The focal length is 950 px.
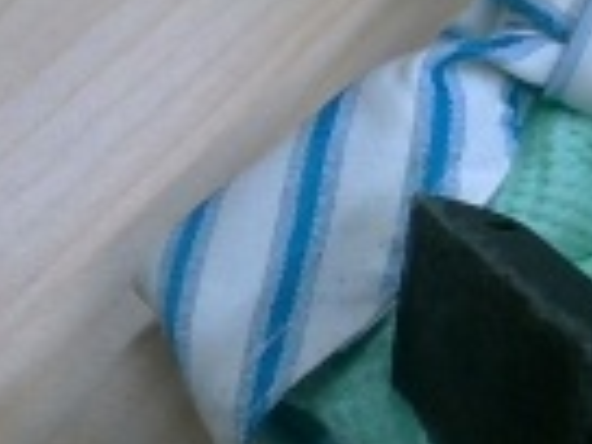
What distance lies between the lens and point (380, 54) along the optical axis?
0.528ft

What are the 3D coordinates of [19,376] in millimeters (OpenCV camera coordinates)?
(-37, 21, 125)

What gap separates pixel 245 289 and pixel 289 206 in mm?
11

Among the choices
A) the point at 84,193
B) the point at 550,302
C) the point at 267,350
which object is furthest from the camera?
the point at 84,193

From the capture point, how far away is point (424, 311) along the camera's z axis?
9.5 cm

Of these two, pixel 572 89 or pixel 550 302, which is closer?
pixel 550 302

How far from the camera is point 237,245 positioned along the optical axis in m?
0.12

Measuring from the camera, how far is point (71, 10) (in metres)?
0.15

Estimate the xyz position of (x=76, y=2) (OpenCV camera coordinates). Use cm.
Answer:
(-3.6, -3.6, 15.1)

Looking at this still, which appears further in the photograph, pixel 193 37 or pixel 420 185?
pixel 193 37

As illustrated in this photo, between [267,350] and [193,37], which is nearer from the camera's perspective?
[267,350]

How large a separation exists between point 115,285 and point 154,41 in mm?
43

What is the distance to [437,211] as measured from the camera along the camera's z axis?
0.09 m

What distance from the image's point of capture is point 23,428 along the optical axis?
0.400 feet

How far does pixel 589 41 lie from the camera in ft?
0.40

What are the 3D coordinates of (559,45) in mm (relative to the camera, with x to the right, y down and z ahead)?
(31, -22, 124)

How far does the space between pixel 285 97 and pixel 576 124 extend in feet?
0.15

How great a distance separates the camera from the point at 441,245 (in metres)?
0.09

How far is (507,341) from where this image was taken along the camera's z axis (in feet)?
0.27

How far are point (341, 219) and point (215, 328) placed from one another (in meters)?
0.02

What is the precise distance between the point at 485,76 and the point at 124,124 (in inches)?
2.12

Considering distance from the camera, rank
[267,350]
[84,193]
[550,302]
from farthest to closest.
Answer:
[84,193] > [267,350] > [550,302]

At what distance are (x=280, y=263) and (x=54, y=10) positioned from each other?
6.3 cm
